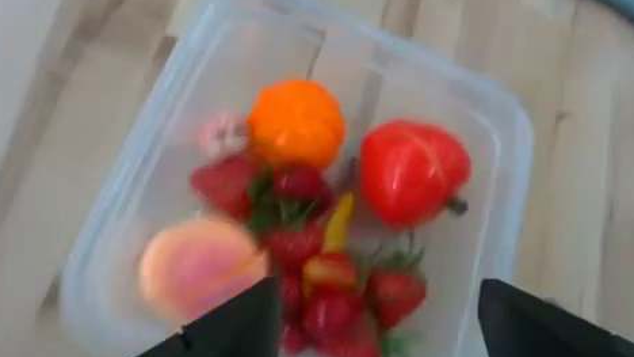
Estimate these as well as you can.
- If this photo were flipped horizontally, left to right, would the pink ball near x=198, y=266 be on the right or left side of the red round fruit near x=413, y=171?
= right
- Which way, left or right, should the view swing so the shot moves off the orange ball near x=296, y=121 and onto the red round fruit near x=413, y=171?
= right
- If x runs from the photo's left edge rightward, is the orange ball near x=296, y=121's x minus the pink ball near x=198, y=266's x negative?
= no
